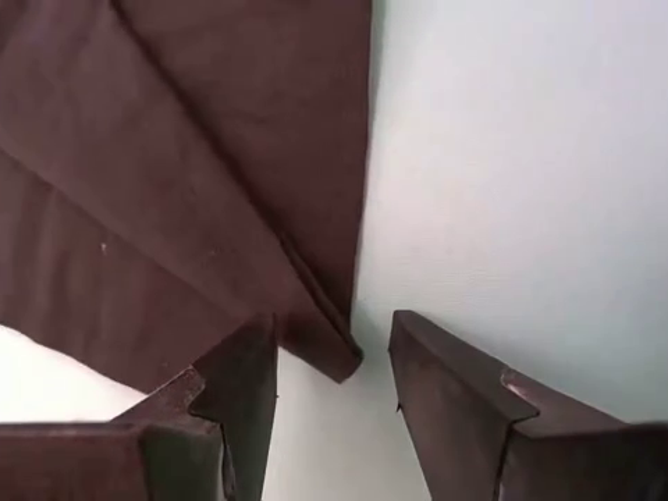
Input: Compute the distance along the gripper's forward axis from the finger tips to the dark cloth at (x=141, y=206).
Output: 4.9 centimetres
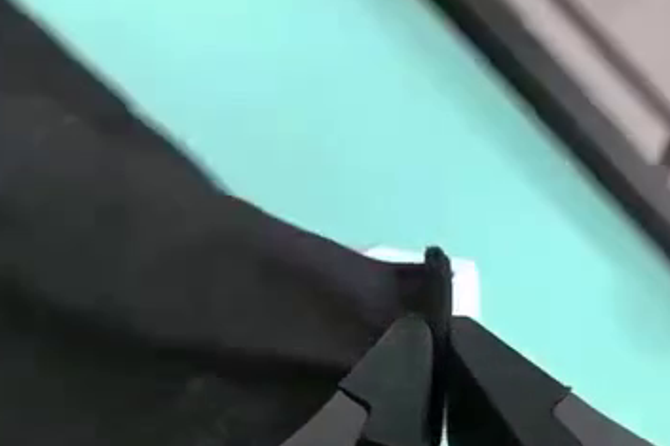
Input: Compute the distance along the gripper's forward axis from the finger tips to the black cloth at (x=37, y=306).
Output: 4.3 centimetres
